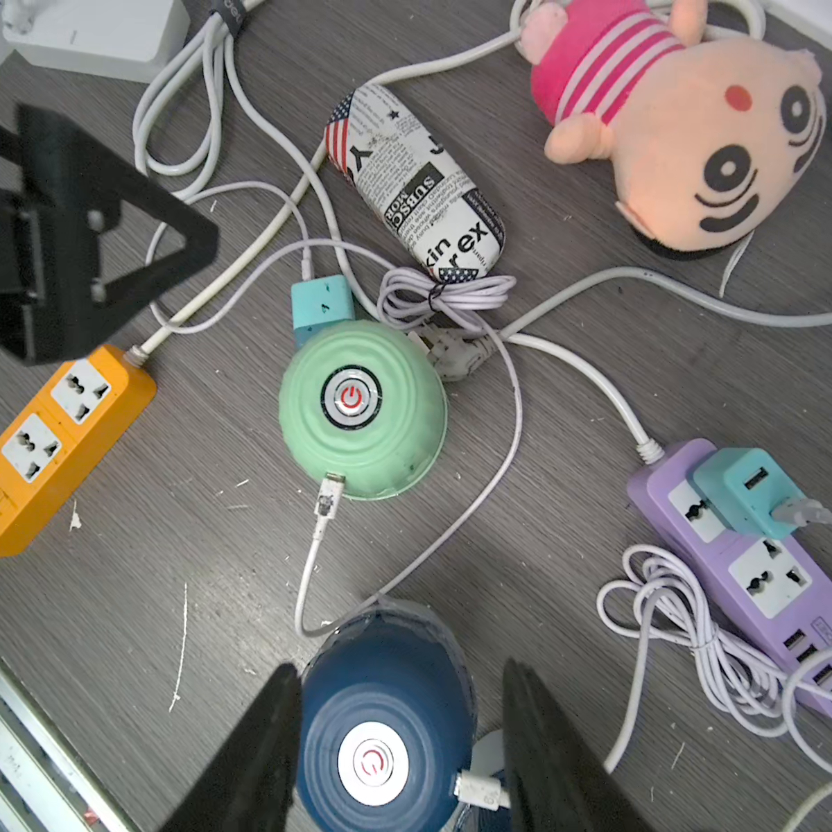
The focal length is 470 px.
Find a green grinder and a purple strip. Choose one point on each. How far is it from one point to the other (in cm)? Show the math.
Green grinder: pixel (364, 410), depth ~ 21.4 cm
Purple strip: pixel (778, 575), depth ~ 26.4 cm
Gap across the image ~ 24.7 cm
Depth gap = 26.4 - 21.4 = 5.0 cm
Straight-line distance = sqrt(gap across the image**2 + depth gap**2) = sqrt(24.7**2 + 5.0**2) = 25.2 cm
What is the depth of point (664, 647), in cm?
29.1
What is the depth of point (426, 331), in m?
0.319
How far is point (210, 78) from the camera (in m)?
0.360
